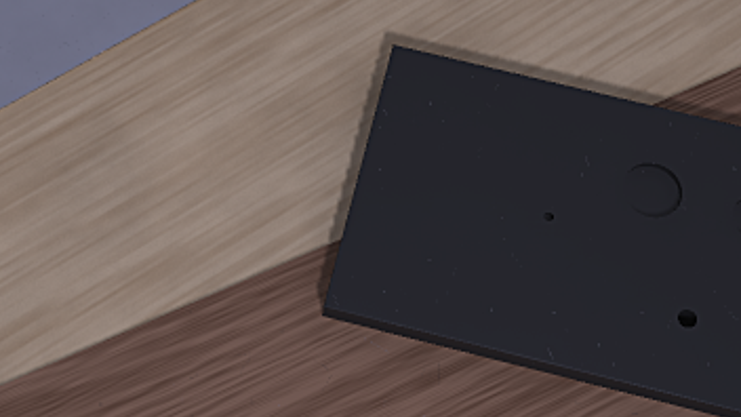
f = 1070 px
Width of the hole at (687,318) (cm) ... 1 centimeter
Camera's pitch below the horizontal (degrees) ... 67 deg
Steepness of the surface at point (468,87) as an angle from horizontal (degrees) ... 0 deg
